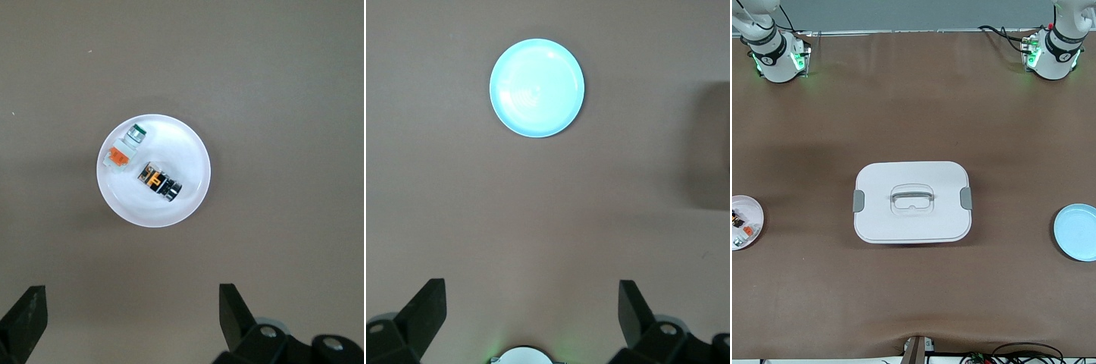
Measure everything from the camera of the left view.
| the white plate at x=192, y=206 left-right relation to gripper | right |
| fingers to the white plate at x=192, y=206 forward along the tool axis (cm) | 32 |
